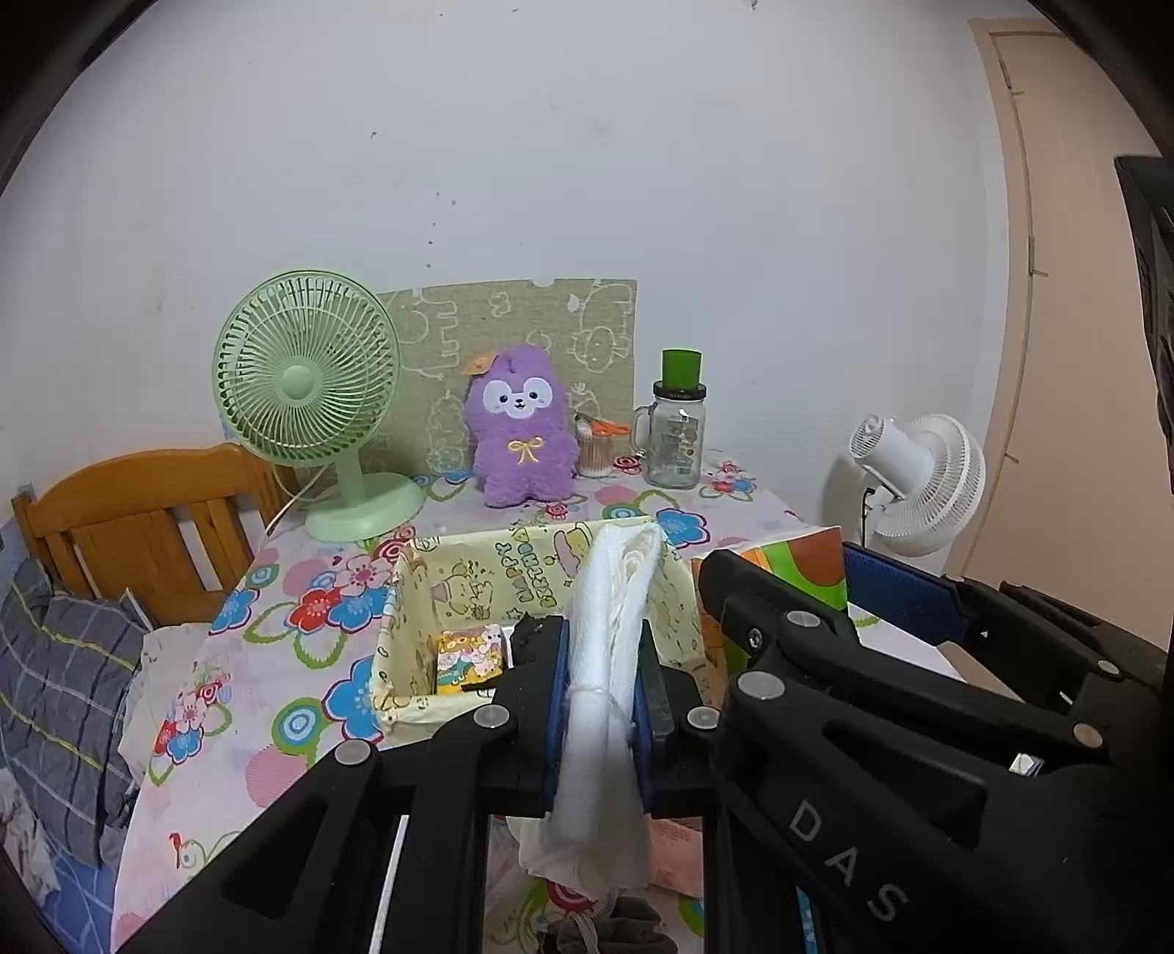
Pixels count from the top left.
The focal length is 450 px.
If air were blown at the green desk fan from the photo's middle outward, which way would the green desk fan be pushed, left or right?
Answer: Left.
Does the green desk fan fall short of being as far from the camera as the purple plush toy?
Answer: Yes.
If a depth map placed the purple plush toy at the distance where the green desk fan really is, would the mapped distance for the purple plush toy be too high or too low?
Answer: Too low.
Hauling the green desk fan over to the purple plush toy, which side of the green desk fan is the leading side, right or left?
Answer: Right.
